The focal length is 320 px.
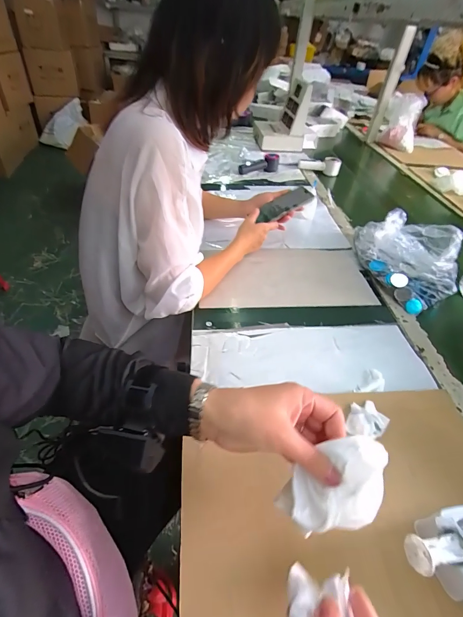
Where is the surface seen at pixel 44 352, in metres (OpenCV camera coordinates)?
(-0.195, 0.046, 0.322)

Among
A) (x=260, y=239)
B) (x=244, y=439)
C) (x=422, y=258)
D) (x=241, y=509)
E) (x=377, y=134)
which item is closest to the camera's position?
(x=244, y=439)

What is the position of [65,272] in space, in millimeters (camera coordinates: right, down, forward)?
(-1010, -216, 1884)

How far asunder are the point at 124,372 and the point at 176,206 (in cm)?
29.8

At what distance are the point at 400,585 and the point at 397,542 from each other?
3.9 cm

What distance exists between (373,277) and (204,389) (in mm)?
557

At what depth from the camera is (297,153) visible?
4.482 feet

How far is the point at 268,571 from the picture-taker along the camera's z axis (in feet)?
1.033

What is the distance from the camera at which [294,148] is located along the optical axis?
4.500 ft

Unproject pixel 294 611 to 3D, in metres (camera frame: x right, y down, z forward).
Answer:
(0.043, 0.208, 0.215)

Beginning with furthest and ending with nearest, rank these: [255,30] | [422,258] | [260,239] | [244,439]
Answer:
[260,239]
[422,258]
[255,30]
[244,439]

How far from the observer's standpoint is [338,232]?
2.886ft

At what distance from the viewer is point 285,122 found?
1.420 m

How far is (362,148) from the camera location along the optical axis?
1564mm

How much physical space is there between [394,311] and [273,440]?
0.498 meters

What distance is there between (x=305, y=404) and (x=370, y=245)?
23.37 inches

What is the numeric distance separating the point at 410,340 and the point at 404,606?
40.1 centimetres

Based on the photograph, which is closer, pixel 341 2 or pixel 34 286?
pixel 341 2

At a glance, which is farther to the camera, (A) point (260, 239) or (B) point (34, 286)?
(B) point (34, 286)

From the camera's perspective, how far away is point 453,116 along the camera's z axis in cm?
171.7

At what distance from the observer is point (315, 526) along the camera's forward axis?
26.5cm

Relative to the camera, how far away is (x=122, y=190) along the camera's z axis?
541 millimetres

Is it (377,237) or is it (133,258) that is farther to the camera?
(377,237)
